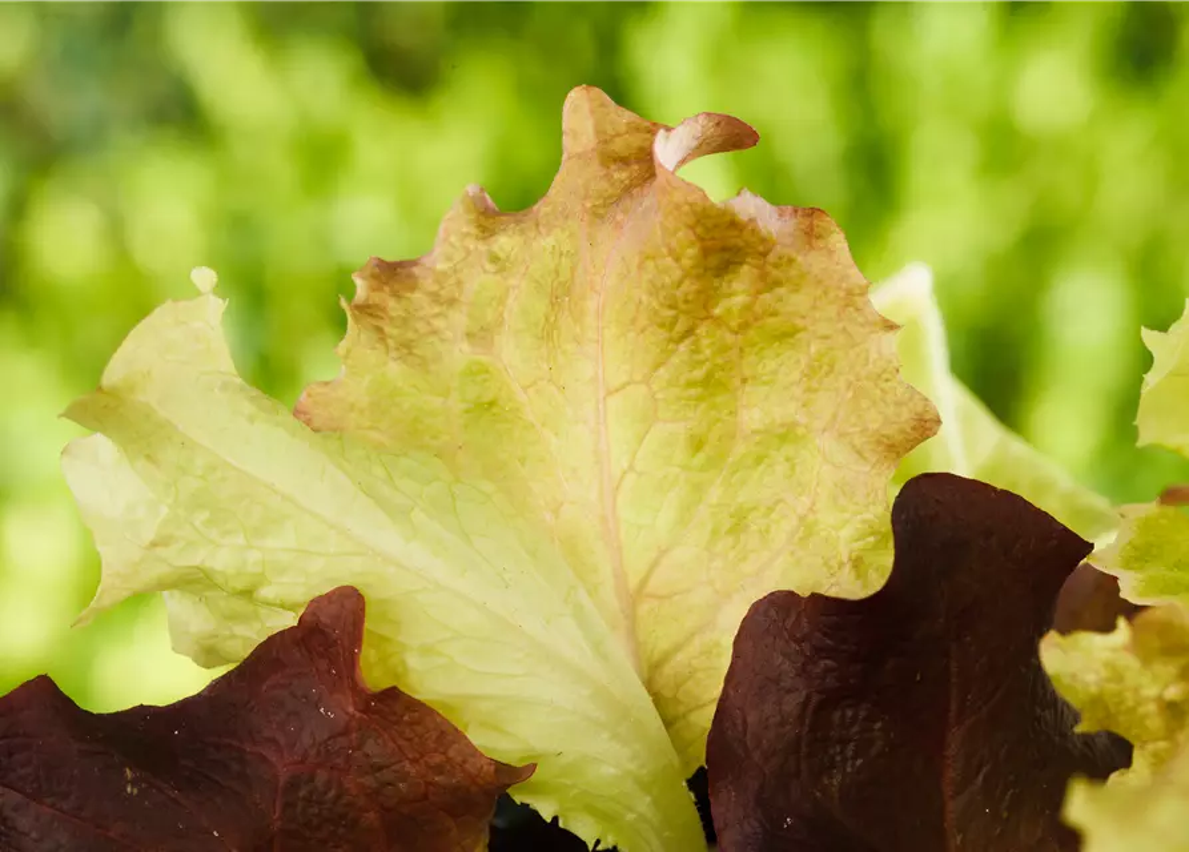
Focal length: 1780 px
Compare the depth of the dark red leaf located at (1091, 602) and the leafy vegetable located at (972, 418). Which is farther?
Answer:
The leafy vegetable.
